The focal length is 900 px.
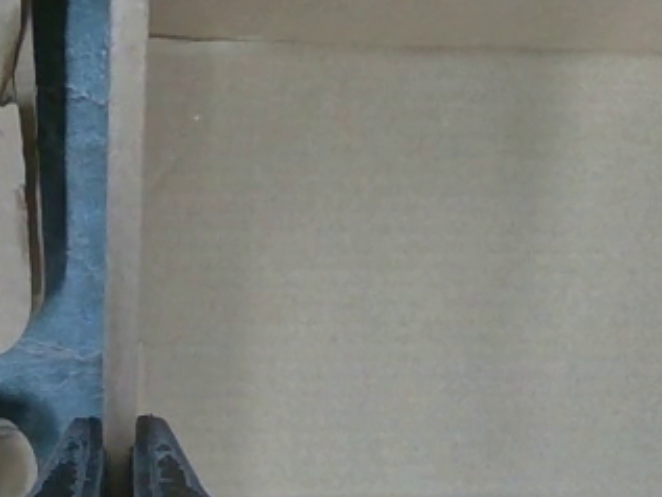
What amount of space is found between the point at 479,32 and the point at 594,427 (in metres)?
0.089

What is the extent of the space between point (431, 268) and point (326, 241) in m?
0.023

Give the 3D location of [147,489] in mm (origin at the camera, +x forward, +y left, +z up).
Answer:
(106, 22, -29)

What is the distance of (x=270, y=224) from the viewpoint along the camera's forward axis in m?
0.191

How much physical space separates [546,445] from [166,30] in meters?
0.120

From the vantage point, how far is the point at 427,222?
0.198 m

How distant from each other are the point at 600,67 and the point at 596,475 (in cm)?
8.7

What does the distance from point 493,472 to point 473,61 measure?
0.088 meters

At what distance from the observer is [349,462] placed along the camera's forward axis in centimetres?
19.9

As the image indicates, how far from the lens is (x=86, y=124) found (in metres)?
0.181

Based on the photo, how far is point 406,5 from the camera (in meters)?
0.172

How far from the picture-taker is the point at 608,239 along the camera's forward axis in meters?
0.207

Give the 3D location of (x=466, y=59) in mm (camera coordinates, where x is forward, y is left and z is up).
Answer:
(196, -26, 38)

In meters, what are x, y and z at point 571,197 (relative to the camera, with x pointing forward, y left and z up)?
(0.204, -0.048, 0.010)

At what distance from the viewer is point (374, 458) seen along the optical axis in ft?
0.657

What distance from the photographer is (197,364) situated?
191mm

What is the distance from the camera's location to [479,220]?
0.200m
